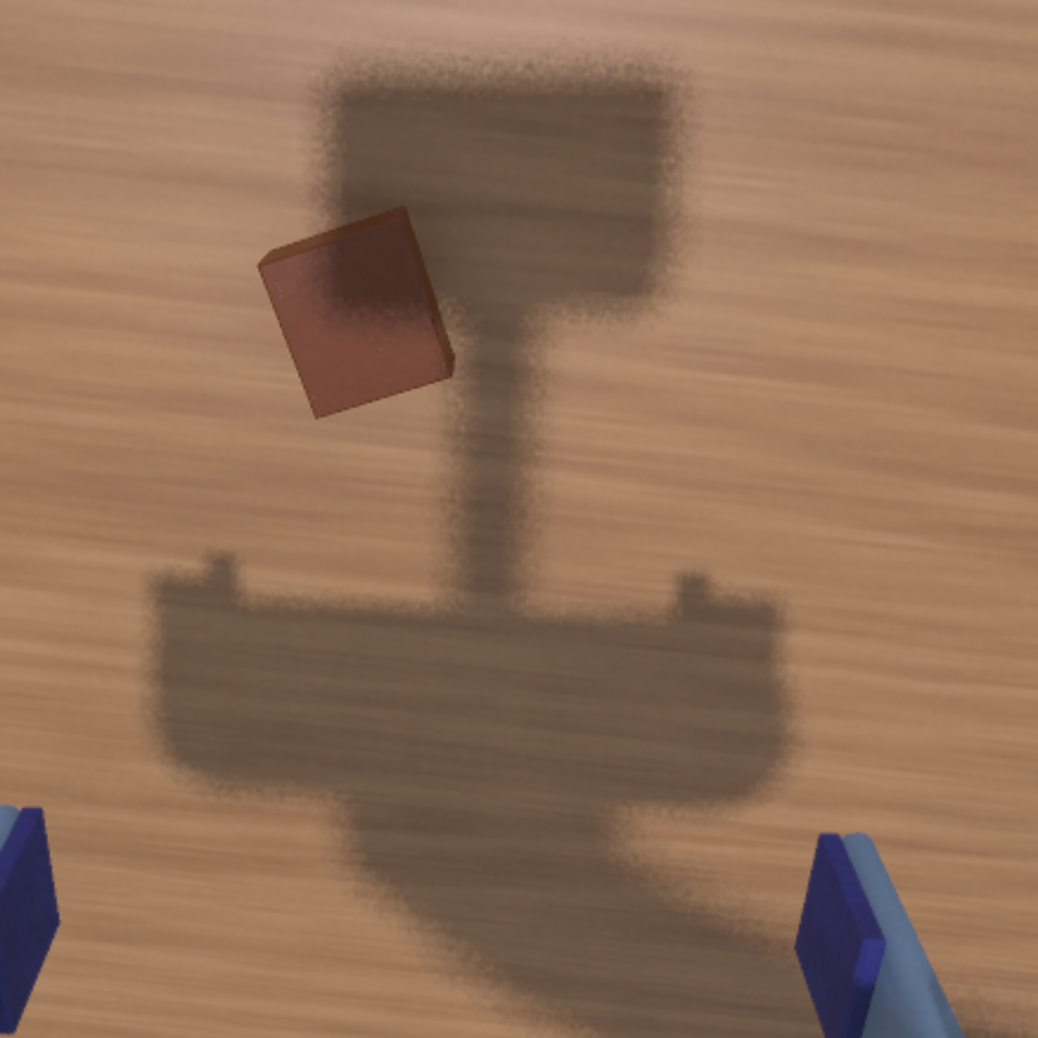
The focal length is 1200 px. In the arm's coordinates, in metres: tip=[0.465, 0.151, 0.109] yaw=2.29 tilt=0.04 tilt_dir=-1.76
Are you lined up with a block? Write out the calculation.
Block: at (359, 314)
Where the gripper would land: (455, 485)
Offset right in the picture: about -0.019 m
Offset up in the picture: about 0.039 m
Picture right, in the arm's axes = (cos(yaw), sin(yaw)) = (cos(2.29), sin(2.29)) = (-0.659, 0.752)
Picture up, in the arm's axes = (-sin(yaw), cos(yaw)) = (-0.752, -0.659)
Move = offset right * picture right + offset up * picture up = -0.019 * (-0.659, 0.752) + 0.039 * (-0.752, -0.659) = (-0.017, -0.040) m
Goal = tip + move = (0.465, 0.151) + (-0.017, -0.040) = (0.448, 0.111) m
Distance to move = sqrt((-0.017)^2 + (-0.040)^2) = 0.043 m
Lined up (within 0.02 m)? 0.043 >= 0.02, so no
